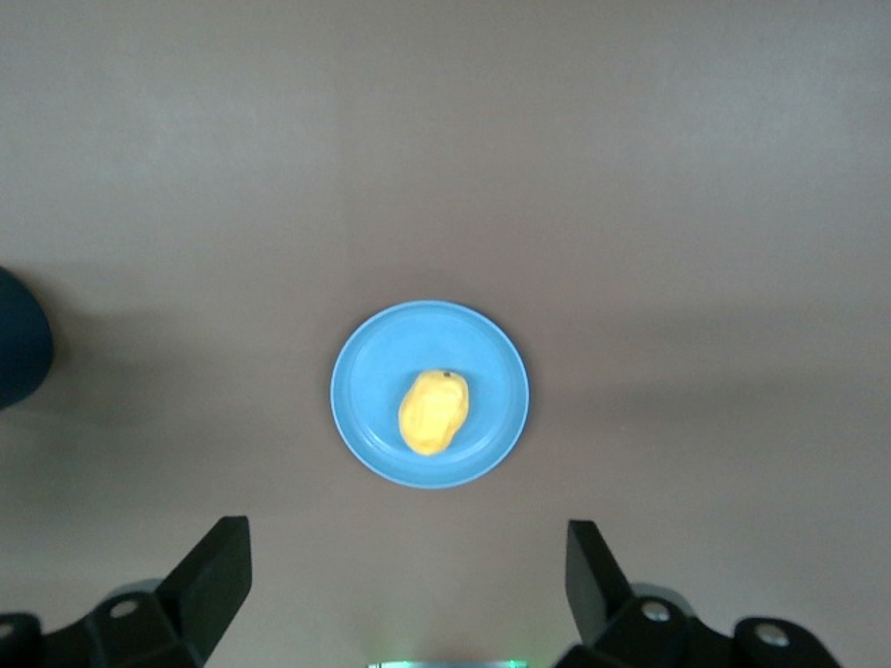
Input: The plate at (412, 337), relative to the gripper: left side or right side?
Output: left
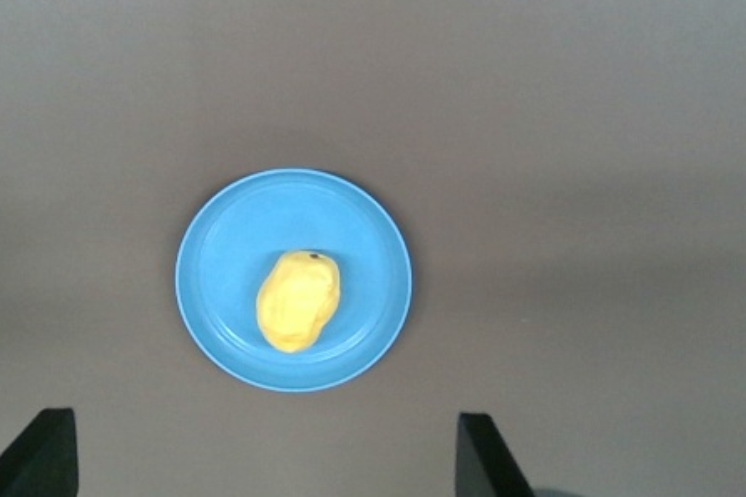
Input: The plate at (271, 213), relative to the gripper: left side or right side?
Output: left
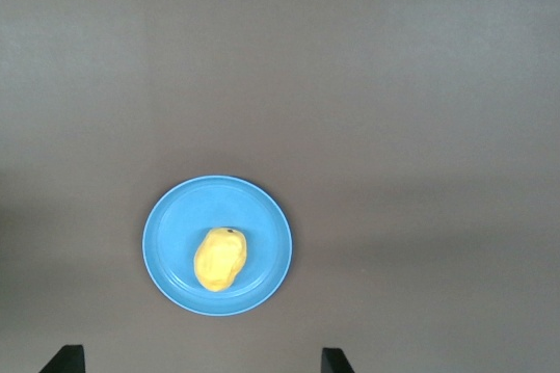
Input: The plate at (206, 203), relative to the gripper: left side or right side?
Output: left
